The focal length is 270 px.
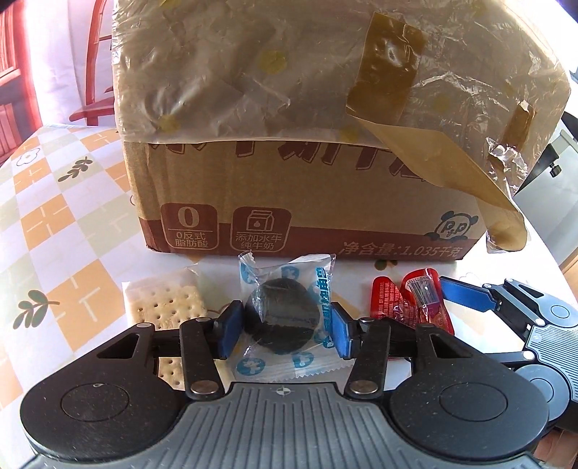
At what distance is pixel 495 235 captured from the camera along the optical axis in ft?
0.403

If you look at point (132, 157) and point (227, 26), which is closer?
point (227, 26)

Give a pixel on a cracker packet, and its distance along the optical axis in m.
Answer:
[162, 306], 0.141 m

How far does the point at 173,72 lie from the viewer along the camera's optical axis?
0.293 ft

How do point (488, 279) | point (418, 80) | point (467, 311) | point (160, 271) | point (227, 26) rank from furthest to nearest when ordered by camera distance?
1. point (488, 279)
2. point (467, 311)
3. point (160, 271)
4. point (418, 80)
5. point (227, 26)

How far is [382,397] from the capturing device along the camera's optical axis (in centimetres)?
5.7

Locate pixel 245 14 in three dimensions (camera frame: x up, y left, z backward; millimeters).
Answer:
(88, 14, -74)

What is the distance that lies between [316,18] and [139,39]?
7.2 centimetres

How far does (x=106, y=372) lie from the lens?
0.058 metres

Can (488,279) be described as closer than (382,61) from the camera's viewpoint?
No

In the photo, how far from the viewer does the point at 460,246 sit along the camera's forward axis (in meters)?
0.212

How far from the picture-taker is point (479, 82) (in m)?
0.094

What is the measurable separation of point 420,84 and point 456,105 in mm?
28

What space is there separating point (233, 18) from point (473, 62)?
11.4cm

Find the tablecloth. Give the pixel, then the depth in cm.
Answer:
(54, 230), 17.5 cm

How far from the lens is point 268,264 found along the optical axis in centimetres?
19.7

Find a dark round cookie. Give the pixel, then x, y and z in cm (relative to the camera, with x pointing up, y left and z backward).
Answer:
(285,317), at (-3.8, -0.1, -13.8)

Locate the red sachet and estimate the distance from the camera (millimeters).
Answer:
(408, 299), 184 millimeters

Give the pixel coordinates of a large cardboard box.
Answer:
(307, 202)

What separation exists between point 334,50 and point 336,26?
1.1cm

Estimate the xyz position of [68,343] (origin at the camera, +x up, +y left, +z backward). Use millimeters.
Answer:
(-65, 141, -126)

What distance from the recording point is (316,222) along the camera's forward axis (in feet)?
0.561
